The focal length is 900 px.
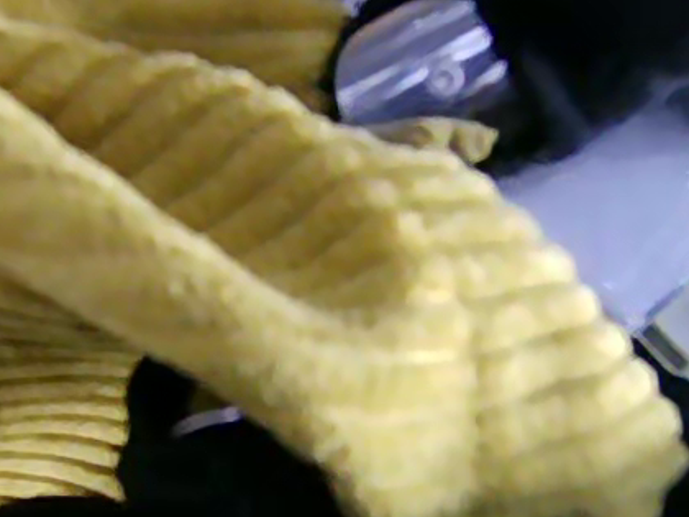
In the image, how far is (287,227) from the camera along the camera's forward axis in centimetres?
8.4

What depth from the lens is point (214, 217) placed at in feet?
0.277

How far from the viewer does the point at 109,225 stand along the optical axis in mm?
76

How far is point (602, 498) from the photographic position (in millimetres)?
84

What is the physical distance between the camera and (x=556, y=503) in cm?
8.3

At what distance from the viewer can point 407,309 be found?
0.267ft
